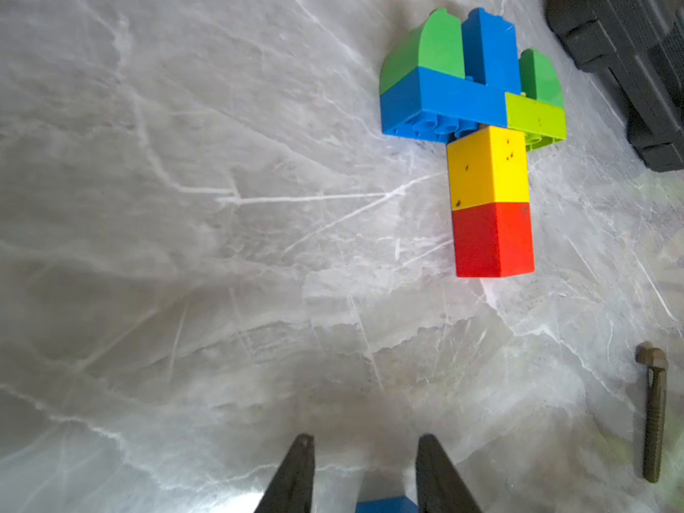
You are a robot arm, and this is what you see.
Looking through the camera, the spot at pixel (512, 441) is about 8.8 inches away.
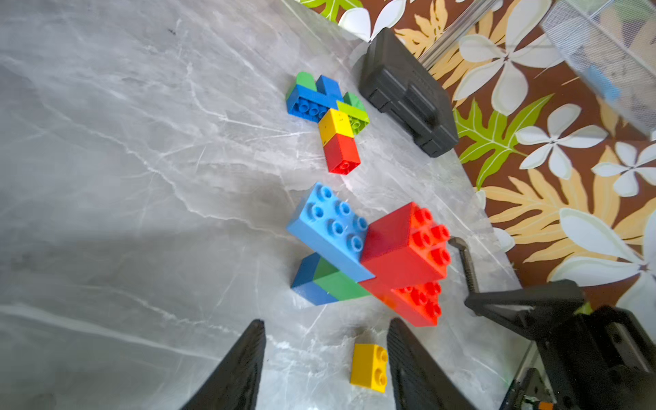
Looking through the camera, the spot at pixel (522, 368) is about 15.5 inches away.
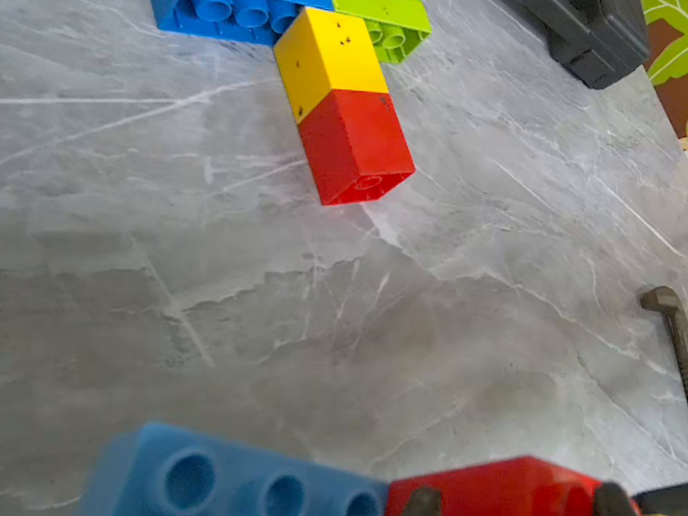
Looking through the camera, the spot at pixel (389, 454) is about 9.3 inches away.
